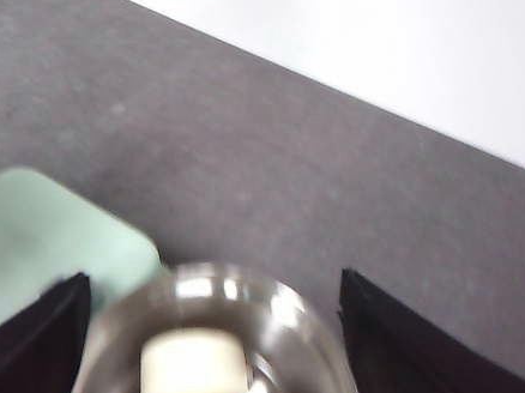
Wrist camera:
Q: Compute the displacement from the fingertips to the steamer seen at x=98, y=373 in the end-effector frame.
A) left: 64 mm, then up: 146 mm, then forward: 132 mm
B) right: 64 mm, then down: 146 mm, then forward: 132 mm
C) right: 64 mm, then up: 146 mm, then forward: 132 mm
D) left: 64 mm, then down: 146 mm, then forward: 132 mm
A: D) left: 64 mm, then down: 146 mm, then forward: 132 mm
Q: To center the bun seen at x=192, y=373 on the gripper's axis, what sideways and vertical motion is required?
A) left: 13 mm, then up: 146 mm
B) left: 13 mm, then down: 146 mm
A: B) left: 13 mm, then down: 146 mm
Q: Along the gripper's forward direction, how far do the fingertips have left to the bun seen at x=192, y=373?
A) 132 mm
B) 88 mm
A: A) 132 mm
